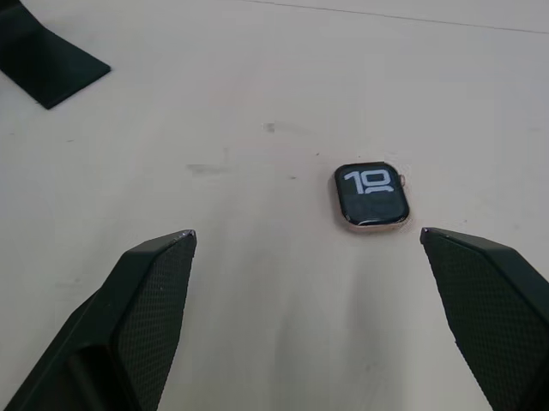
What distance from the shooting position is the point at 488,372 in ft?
0.235

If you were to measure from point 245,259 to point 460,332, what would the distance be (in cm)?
9.4

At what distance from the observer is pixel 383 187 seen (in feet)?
0.545

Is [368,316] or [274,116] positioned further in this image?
[274,116]

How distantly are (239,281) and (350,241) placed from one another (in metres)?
0.054

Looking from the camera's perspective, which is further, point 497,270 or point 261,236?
point 261,236

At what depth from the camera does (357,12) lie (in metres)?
0.269

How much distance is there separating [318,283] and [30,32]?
0.305 meters

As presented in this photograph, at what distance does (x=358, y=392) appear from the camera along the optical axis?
123 mm

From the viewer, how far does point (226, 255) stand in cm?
15.6

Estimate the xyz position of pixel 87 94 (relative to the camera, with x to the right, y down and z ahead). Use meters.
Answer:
(-0.132, -0.077, 0.229)

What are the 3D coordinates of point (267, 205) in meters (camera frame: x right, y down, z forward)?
(-0.005, 0.000, 0.172)

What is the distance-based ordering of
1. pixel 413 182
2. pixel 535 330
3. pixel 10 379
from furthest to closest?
pixel 413 182, pixel 10 379, pixel 535 330

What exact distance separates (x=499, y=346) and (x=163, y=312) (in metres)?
0.072

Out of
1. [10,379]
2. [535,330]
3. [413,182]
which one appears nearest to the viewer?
[535,330]

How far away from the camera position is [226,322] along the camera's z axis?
13.7 cm

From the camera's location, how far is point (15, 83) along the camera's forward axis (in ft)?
0.781

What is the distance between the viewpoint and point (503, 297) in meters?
0.067

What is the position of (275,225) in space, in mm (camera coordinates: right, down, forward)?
(-1, 10, 165)

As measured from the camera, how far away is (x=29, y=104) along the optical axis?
22.6 centimetres

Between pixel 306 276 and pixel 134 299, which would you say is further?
pixel 306 276

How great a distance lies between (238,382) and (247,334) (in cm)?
1.8

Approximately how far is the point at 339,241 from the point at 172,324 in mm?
96
